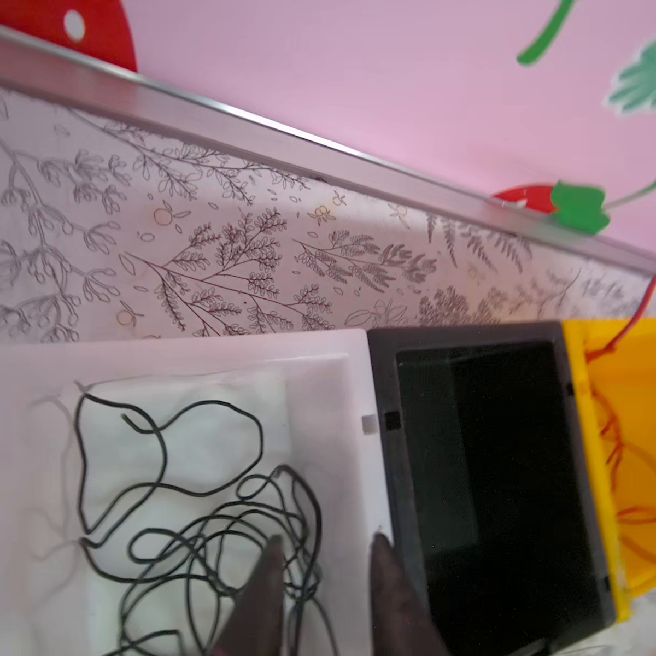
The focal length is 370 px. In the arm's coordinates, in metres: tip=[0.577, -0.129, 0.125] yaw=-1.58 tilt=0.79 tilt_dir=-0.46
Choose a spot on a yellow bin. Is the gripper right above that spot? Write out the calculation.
Yellow bin: pixel (637, 376)
Spot straight below the gripper: (242, 497)
Gap right in the picture ≈ 0.266 m
Gap up in the picture ≈ 0.064 m
Picture right, in the arm's axes = (cos(yaw), sin(yaw)) = (cos(-1.58), sin(-1.58)) = (-0.009, -1.000)
Picture up, in the arm's axes = (-sin(yaw), cos(yaw)) = (1.000, -0.009)
Move = gap right × picture right + gap up × picture up = 0.266 × (-0.009, -1.000) + 0.064 × (1.000, -0.009) = (0.062, -0.267) m
Target = tip + move = (0.577, -0.129) + (0.062, -0.267) = (0.639, -0.396) m
Distance to move = √(0.062² + (-0.267)²) = 0.274 m
Lined up (within 0.02 m)? 0.274 ≥ 0.02, so no
